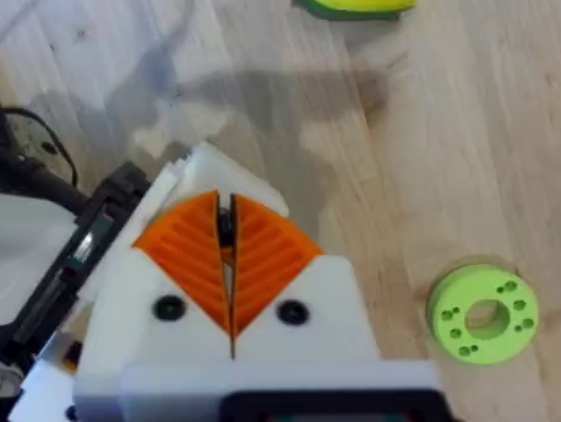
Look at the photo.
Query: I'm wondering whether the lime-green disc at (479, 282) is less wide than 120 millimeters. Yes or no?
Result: Yes
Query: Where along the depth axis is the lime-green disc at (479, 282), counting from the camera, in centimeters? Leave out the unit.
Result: 37.6
